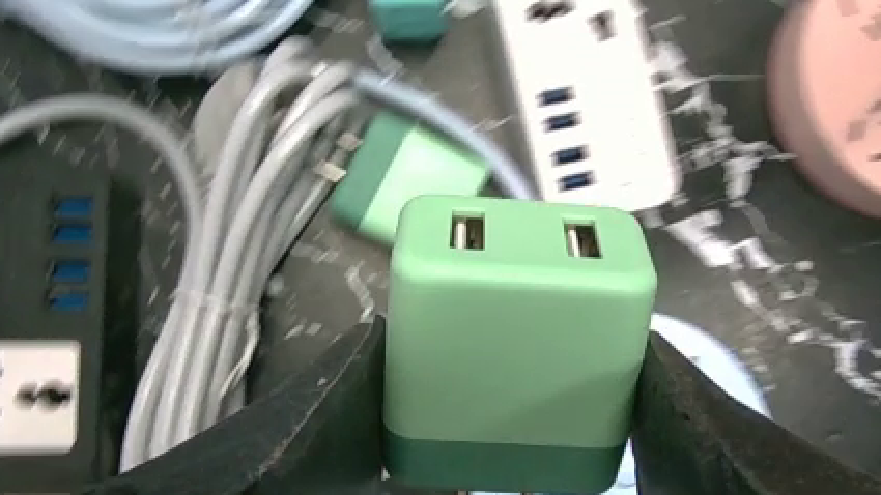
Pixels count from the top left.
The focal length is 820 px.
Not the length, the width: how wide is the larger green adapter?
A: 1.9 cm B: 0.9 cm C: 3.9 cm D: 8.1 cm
C

